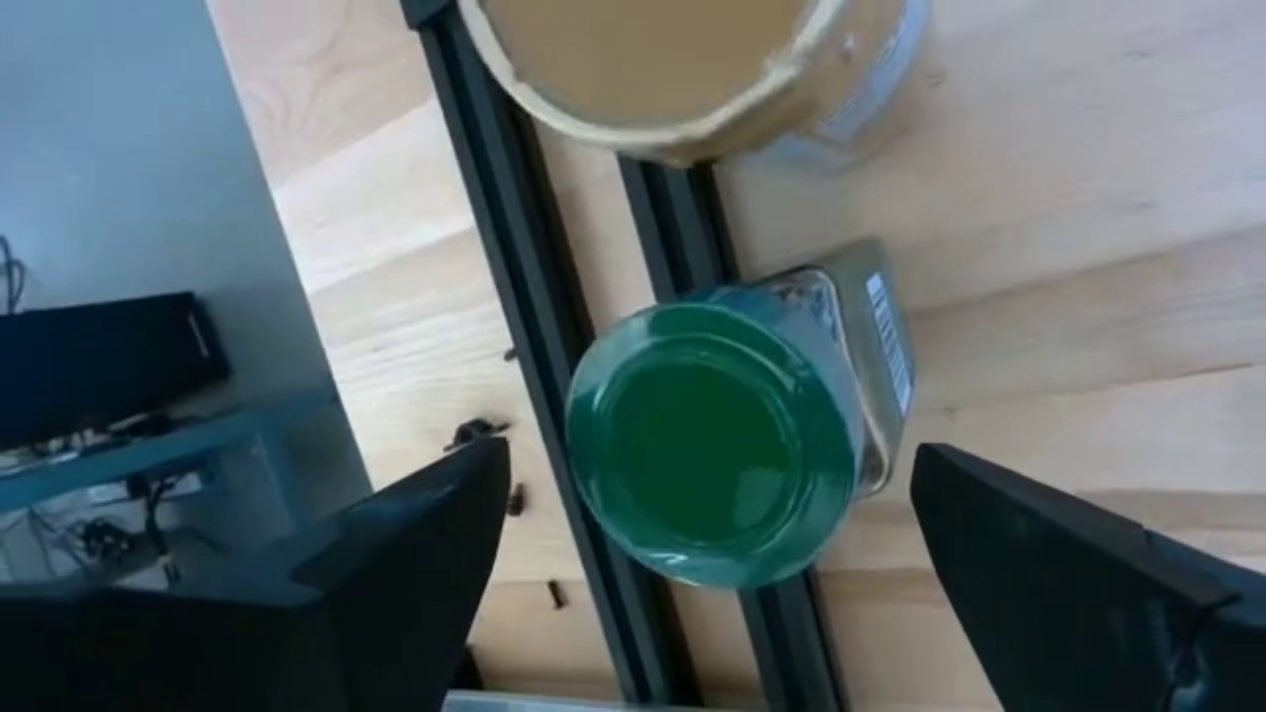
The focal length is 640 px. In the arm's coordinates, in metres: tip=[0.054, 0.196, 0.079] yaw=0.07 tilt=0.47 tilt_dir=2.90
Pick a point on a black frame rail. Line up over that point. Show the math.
Black frame rail: pixel (529, 297)
Spot straight below the gripper: (697, 475)
Error right in the image ≈ -0.094 m
Error up in the image ≈ 0.018 m
Image right, in the arm's axes = (cos(yaw), sin(yaw)) = (cos(0.07), sin(0.07)) = (0.998, 0.070)
Image up, in the arm's axes = (-sin(yaw), cos(yaw)) = (-0.070, 0.998)
Move = error right * image right + error up * image up = -0.094 * (0.998, 0.070) + 0.018 * (-0.070, 0.998) = (-0.095, 0.011) m
New position = tip + move = (0.054, 0.196) + (-0.095, 0.011) = (-0.041, 0.207) m
Distance to move = sqrt((-0.095)^2 + 0.011^2) = 0.096 m
Already lined up (within 0.02 m)? 0.096 >= 0.02, so no
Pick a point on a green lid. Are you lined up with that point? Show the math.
Green lid: pixel (717, 440)
Spot straight below the gripper: (697, 475)
Error right in the image ≈ 0.006 m
Error up in the image ≈ 0.010 m
Image right, in the arm's axes = (cos(yaw), sin(yaw)) = (cos(0.07), sin(0.07)) = (0.998, 0.070)
Image up, in the arm's axes = (-sin(yaw), cos(yaw)) = (-0.070, 0.998)
Move = error right * image right + error up * image up = 0.006 * (0.998, 0.070) + 0.010 * (-0.070, 0.998) = (0.005, 0.010) m
New position = tip + move = (0.054, 0.196) + (0.005, 0.010) = (0.059, 0.206) m
Distance to move = sqrt(0.005^2 + 0.010^2) = 0.011 m
Lined up (within 0.02 m)? 0.011 < 0.02, so yes
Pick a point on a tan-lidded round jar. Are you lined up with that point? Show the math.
Tan-lidded round jar: pixel (673, 72)
Spot straight below the gripper: (697, 475)
Error right in the image ≈ 0.001 m
Error up in the image ≈ 0.061 m
Image right, in the arm's axes = (cos(yaw), sin(yaw)) = (cos(0.07), sin(0.07)) = (0.998, 0.070)
Image up, in the arm's axes = (-sin(yaw), cos(yaw)) = (-0.070, 0.998)
Move = error right * image right + error up * image up = 0.001 * (0.998, 0.070) + 0.061 * (-0.070, 0.998) = (-0.003, 0.061) m
New position = tip + move = (0.054, 0.196) + (-0.003, 0.061) = (0.051, 0.257) m
Distance to move = sqrt((-0.003)^2 + 0.061^2) = 0.061 m
Lined up (within 0.02 m)? 0.061 >= 0.02, so no
